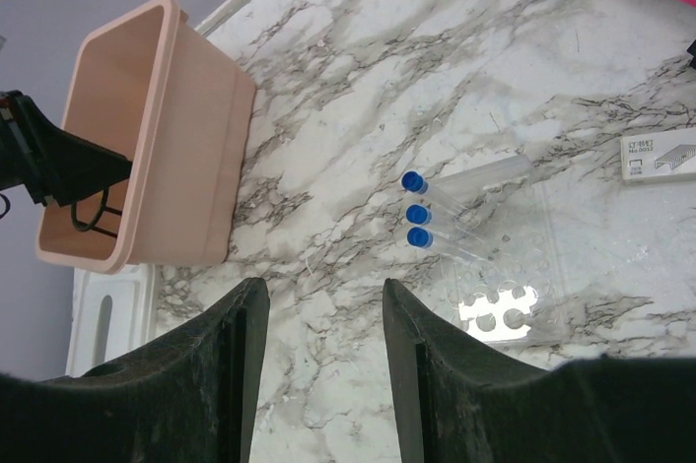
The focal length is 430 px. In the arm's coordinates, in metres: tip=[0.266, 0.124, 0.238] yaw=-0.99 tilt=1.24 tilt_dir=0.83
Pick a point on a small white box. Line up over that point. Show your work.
Small white box: at (676, 155)
Where the gripper would land: (508, 324)
Error right in the picture ≈ 0.120 m
Error up in the picture ≈ 0.097 m
Picture right, in the arm's axes = (cos(yaw), sin(yaw)) = (cos(-0.99), sin(-0.99)) = (0.549, -0.836)
Picture up, in the arm's axes = (-sin(yaw), cos(yaw)) = (0.836, 0.549)
Move = error right × picture right + error up × picture up = 0.120 × (0.549, -0.836) + 0.097 × (0.836, 0.549) = (0.147, -0.047) m
Target = tip + move = (0.266, 0.124) + (0.147, -0.047) = (0.413, 0.077) m
Length of the move = √(0.147² + (-0.047)²) = 0.154 m
Lined up to begin with (within 0.02 m)? 0.154 ≥ 0.02, so no
